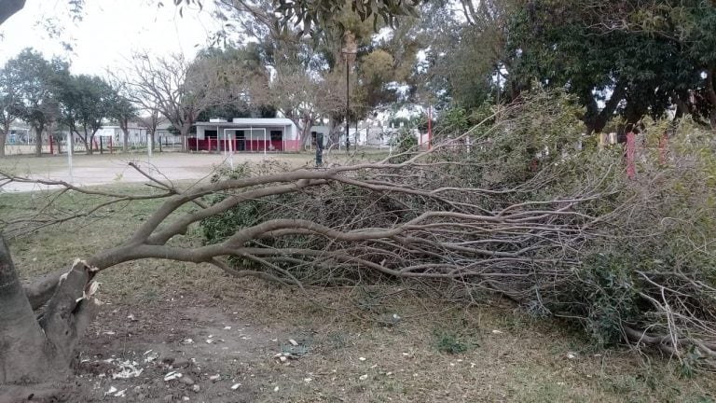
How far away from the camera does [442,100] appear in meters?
26.0

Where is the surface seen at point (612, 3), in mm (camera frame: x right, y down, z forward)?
(5803, -4525, 12086)

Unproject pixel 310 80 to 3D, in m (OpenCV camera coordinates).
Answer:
(-3.22, -8.25, 36.16)

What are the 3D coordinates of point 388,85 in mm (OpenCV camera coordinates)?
(2318, -8878, 40469)

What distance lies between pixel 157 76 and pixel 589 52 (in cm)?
3036

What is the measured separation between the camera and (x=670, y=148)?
4602 mm

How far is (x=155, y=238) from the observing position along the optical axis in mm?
3939

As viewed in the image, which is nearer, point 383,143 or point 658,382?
point 658,382

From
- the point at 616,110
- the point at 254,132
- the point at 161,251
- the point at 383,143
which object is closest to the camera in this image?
the point at 161,251

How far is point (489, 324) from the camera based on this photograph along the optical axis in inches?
173

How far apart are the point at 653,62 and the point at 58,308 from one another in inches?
565

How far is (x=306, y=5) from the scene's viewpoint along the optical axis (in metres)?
4.25

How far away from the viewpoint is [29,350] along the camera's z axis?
9.45ft

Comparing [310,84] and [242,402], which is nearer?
[242,402]

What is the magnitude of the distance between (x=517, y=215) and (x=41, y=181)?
12.6 ft

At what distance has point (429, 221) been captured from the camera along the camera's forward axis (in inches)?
176

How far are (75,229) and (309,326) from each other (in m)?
4.87

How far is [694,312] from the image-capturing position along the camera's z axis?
3924 mm

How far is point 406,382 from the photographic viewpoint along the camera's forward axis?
3264 mm

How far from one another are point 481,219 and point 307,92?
108ft

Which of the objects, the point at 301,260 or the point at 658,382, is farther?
the point at 301,260

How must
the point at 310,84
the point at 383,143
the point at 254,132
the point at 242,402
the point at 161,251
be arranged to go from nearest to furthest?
the point at 242,402, the point at 161,251, the point at 383,143, the point at 310,84, the point at 254,132

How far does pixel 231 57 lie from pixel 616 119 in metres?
26.3
